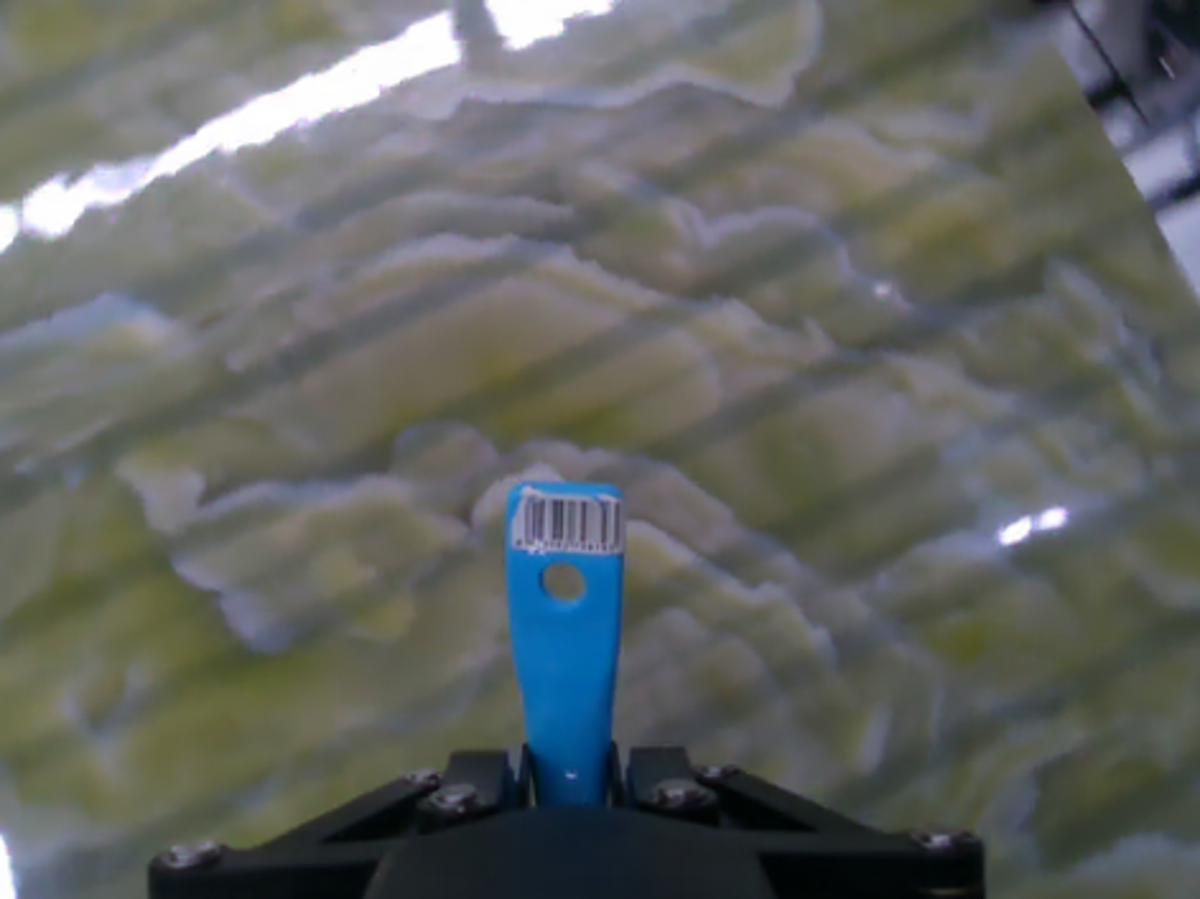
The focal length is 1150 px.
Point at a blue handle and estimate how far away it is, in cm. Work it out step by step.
Location: (564, 518)
Edges: (513, 643), (617, 643)
Size in the image = 617 - 513 = 104 px
Physical size ≈ 1.4 cm
Distance from the camera = focal length * physical size / size in the image = 1150 * 1.4 / 104 = 15.5 cm
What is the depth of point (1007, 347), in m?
0.374
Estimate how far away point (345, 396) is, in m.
0.371
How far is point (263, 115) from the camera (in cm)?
38.2
